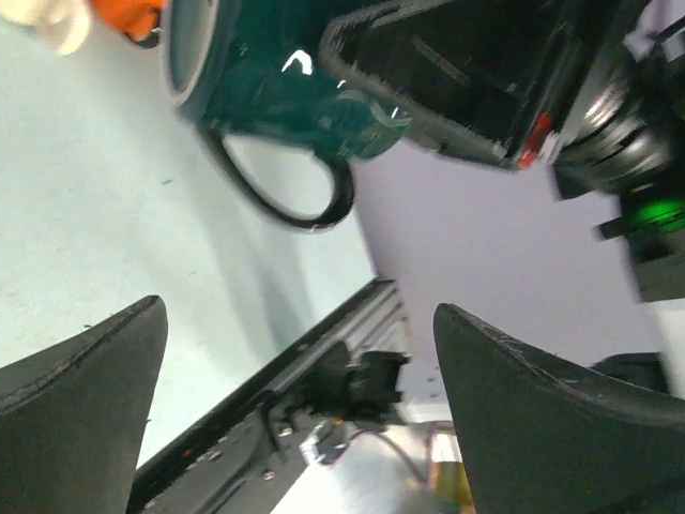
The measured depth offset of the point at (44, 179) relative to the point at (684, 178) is 14.3 centimeters.
